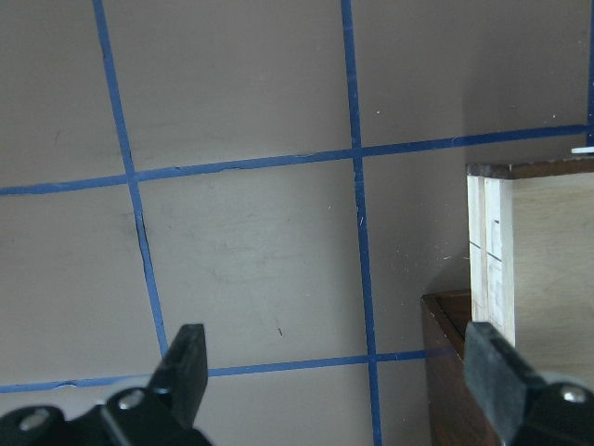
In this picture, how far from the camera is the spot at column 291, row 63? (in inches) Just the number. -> 17.0
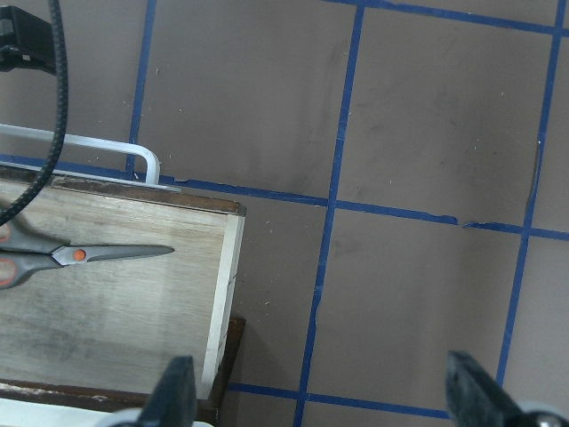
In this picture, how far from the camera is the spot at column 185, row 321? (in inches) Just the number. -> 14.7
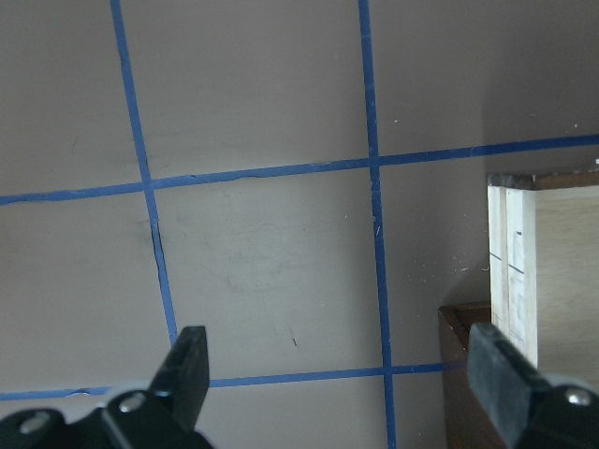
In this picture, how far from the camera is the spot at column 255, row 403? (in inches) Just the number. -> 20.2
